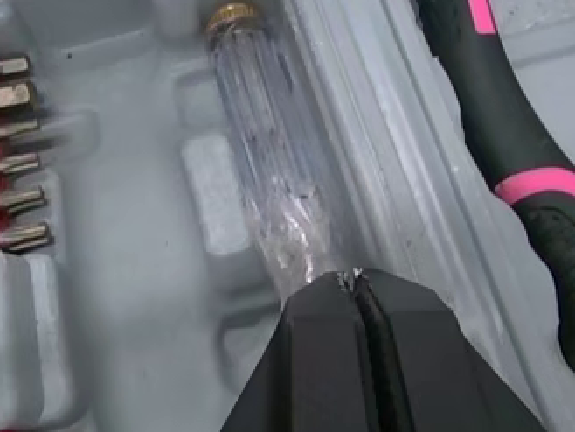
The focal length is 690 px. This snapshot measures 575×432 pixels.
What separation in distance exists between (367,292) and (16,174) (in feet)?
0.23

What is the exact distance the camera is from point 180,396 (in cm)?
11.2

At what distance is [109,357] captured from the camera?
0.378 feet

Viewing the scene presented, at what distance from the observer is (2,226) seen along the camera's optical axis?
12.2 cm

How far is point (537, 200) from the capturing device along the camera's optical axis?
0.376ft

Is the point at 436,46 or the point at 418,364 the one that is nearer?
the point at 418,364

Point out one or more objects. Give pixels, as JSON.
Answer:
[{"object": "clear tester screwdriver", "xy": [264, 156]}]

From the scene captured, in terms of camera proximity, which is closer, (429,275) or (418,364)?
(418,364)

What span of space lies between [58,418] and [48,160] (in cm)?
5.1

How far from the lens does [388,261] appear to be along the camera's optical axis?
11.2cm

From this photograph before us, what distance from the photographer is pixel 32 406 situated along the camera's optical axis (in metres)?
0.11

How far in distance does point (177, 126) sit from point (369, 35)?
41 millimetres

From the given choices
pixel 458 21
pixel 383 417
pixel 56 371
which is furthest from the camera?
pixel 458 21

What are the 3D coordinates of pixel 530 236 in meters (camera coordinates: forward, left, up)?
(0.114, -0.041, -0.003)

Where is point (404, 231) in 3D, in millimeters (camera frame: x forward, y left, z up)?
(114, -20, -3)

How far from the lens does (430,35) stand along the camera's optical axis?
13.5cm

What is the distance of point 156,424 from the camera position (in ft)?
0.36

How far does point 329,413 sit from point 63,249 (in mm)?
75
